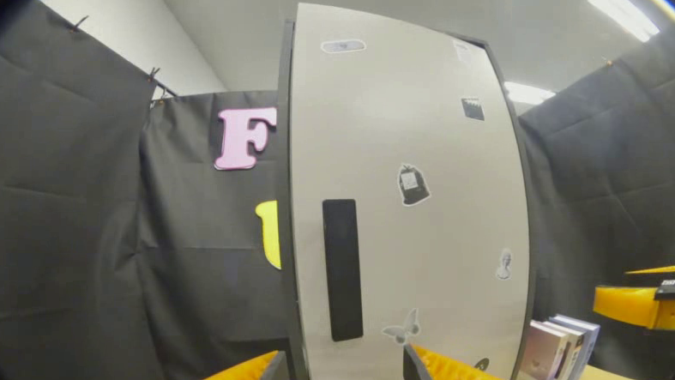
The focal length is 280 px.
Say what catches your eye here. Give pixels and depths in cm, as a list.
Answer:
- black vertical handle (342, 268): 31.5 cm
- grey cabinet door (416, 239): 33.9 cm

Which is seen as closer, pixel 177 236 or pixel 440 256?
pixel 440 256

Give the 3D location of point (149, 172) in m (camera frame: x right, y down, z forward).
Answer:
(-0.756, -0.094, 0.923)

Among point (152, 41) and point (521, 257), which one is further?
point (152, 41)

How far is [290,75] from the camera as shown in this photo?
0.363 metres

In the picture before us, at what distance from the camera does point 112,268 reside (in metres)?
0.668

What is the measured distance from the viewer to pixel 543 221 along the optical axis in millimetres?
1099

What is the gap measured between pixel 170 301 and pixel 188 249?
0.785ft

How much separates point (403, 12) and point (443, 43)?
2.005 m

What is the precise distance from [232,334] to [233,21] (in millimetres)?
2597

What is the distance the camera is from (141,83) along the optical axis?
37.76 inches

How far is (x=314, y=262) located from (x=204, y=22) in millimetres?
2639

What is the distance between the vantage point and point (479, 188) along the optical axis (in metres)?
0.375

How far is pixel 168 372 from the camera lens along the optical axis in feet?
2.275

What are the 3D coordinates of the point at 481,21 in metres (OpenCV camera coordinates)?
(1.292, -1.803, 1.815)

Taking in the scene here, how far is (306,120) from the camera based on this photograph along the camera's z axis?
34.5 centimetres

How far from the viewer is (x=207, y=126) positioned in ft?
3.567

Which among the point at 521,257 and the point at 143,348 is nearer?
the point at 521,257
